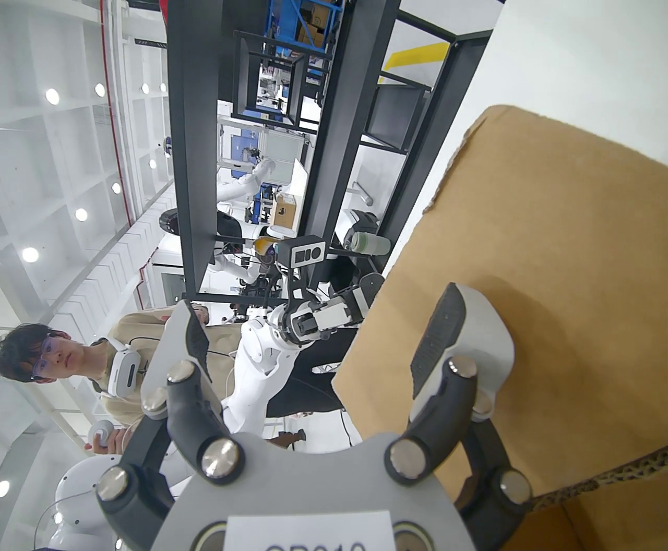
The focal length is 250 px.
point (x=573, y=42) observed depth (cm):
22
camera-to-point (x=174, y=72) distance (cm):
41
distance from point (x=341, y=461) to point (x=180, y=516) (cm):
4
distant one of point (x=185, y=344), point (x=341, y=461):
point (x=185, y=344)
